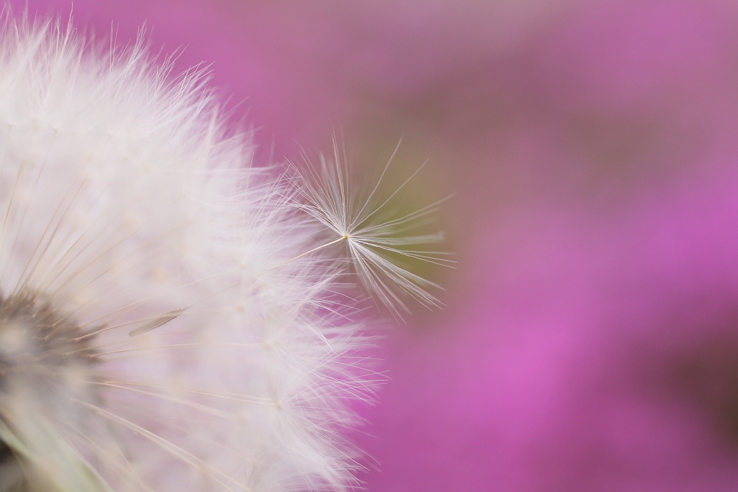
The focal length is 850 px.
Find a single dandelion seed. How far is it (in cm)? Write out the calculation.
Pixel: (374, 231)
Opposite edges: (306, 157), (437, 305)
Apparent size = sqrt((437 - 306)**2 + (305 - 157)**2) = 198 px
Actual size ~ 1.1 cm
Depth = focal length * actual size / apparent size = 850 * 1.1 / 198 = 4.7 cm
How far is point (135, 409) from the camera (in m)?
0.04
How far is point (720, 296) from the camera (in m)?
0.06
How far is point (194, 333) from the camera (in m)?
0.04
